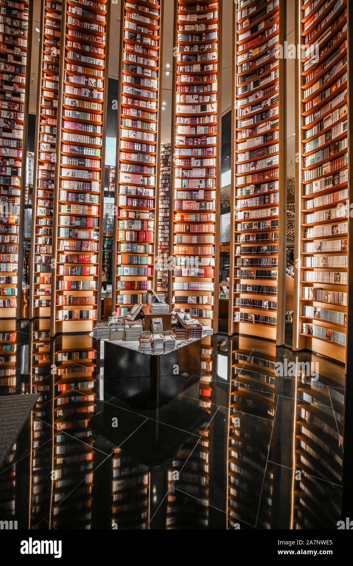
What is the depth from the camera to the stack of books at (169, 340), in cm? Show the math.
Opposite edges: (169, 332), (170, 351)
Real size across the line of sight ~ 22.4 cm
Apparent size = sqrt((170 - 169)**2 + (351 - 332)**2) = 19 px
Focal length ~ 270 px
Distance = focal length * real size / apparent size = 270 * 22.4 / 19 = 318.3 cm
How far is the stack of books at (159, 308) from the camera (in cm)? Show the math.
Opposite edges: (149, 308), (169, 308)
Real size across the line of sight ~ 26.2 cm
Apparent size = 169 - 149 = 20 px
Distance = focal length * real size / apparent size = 270 * 26.2 / 20 = 353.7 cm
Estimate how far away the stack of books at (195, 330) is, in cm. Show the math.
Opposite edges: (194, 319), (194, 338)
Real size across the line of sight ~ 25.6 cm
Apparent size = 338 - 319 = 19 px
Distance = focal length * real size / apparent size = 270 * 25.6 / 19 = 363.8 cm
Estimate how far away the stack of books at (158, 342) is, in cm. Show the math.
Opposite edges: (157, 333), (158, 352)
Real size across the line of sight ~ 20.9 cm
Apparent size = sqrt((158 - 157)**2 + (352 - 333)**2) = 19 px
Distance = focal length * real size / apparent size = 270 * 20.9 / 19 = 297.0 cm
